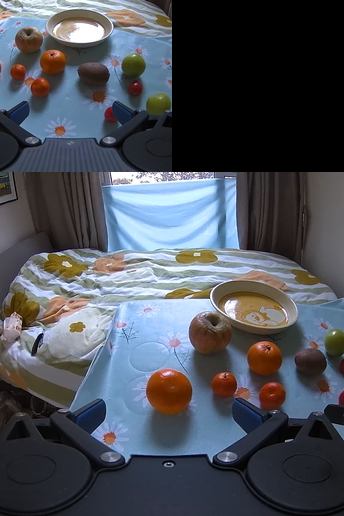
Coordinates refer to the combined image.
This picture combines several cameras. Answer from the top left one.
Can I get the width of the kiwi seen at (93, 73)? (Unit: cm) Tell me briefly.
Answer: About 6.5 cm.
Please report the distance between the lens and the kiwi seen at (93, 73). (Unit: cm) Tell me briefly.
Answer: Looks like 25.6 cm.
